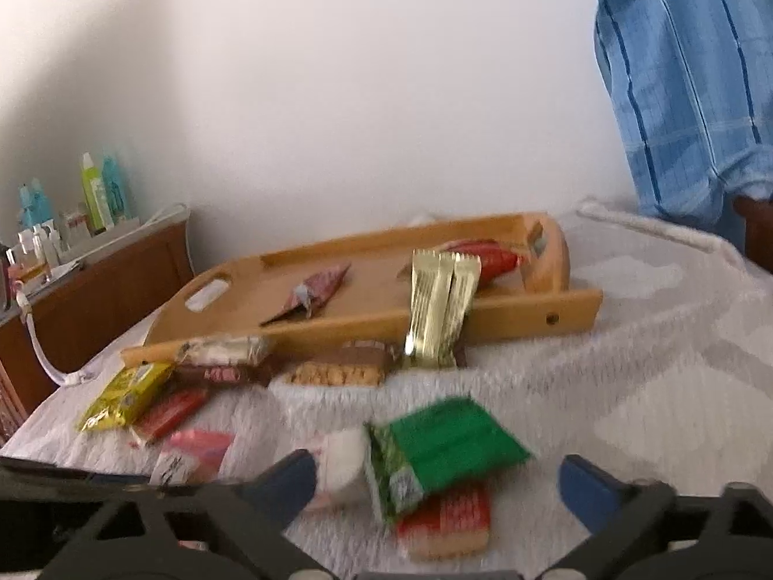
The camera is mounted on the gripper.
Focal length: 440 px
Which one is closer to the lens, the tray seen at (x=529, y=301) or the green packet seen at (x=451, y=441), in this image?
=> Depth-wise, of the tray seen at (x=529, y=301) and the green packet seen at (x=451, y=441), the nearer is the green packet.
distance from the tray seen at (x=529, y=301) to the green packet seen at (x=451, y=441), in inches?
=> The vector from the tray seen at (x=529, y=301) to the green packet seen at (x=451, y=441) has a length of 4.5 inches.
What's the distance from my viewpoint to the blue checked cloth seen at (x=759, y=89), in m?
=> Seen from the camera, the blue checked cloth seen at (x=759, y=89) lies at a depth of 0.352 meters.
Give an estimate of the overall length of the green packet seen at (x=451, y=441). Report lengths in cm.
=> The longest side of the green packet seen at (x=451, y=441) is approximately 5.7 centimeters.
